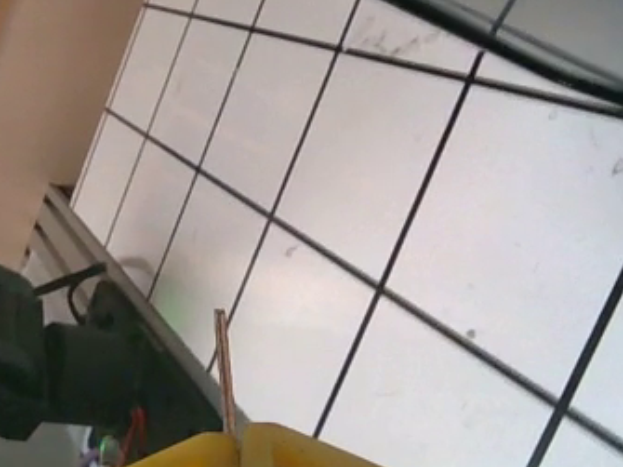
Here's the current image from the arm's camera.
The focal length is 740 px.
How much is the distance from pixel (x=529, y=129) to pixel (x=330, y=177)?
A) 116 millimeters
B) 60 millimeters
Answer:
A)
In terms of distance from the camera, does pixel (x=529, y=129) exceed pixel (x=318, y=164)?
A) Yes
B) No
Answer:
B)
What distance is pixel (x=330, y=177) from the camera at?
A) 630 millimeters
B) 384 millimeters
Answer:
B)
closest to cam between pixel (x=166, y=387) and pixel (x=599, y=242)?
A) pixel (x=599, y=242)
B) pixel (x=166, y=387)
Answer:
A)
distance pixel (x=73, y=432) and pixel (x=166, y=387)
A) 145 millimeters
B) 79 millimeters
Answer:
A)
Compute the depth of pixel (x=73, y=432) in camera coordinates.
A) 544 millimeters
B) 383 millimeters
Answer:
A)
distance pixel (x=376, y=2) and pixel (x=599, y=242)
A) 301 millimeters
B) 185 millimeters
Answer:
B)
